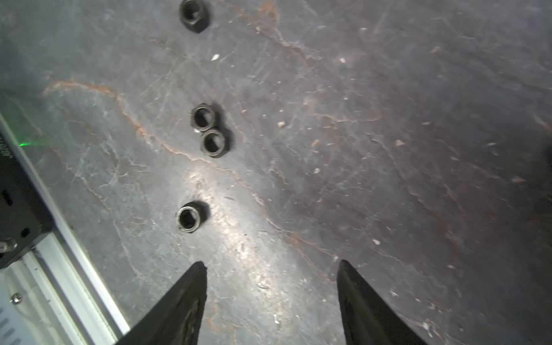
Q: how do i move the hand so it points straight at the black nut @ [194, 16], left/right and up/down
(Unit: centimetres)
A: 6 centimetres left; 12 centimetres up
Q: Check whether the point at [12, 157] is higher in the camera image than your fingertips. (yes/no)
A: yes
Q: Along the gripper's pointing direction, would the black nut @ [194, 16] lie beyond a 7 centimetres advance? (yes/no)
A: yes
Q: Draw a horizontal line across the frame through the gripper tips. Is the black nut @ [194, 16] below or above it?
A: above
